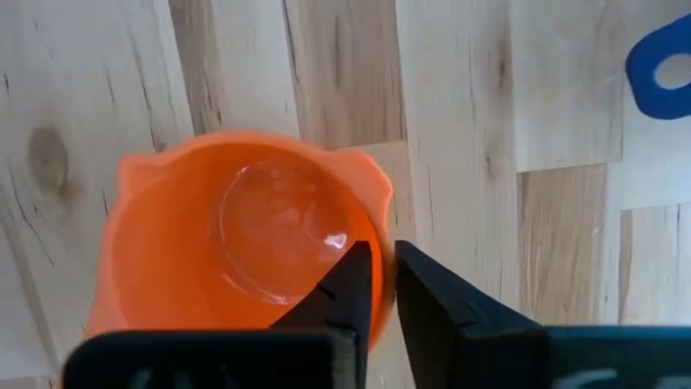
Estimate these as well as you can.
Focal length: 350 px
How far must you still advance to be level with the orange cup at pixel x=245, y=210? I need it in cm. Digits only.
=> 4
With depth held fixed, what translation aligns the gripper with the orange cup? I need it in cm. Digits only. Positive means right and up.
=> [-5, 0]
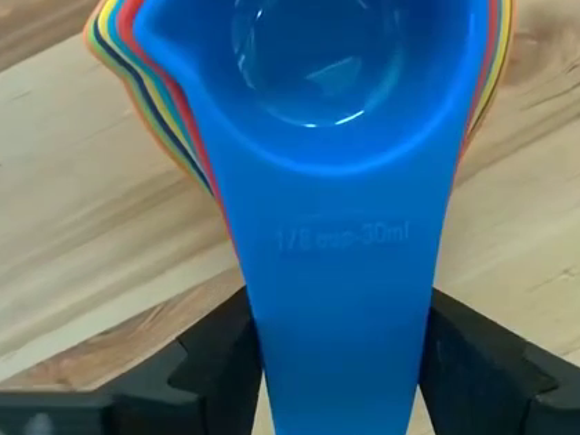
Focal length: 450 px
With depth held fixed, what translation aligns the gripper with the blue scoop? I need it in cm. Digits only. Positive means right and up.
=> [-1, 6]
